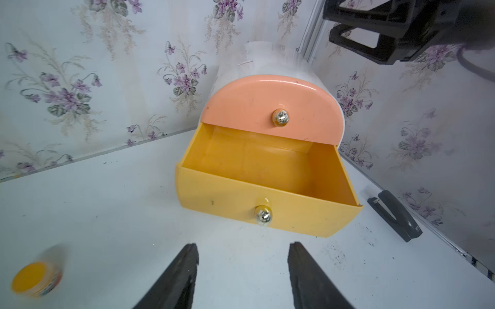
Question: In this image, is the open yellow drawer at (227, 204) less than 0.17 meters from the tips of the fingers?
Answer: yes

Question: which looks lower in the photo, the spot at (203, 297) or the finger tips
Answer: the spot at (203, 297)

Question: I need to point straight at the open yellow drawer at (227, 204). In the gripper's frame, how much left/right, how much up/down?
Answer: 0.021 meters left; 0.066 meters down

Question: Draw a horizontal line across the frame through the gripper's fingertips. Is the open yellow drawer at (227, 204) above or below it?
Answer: above

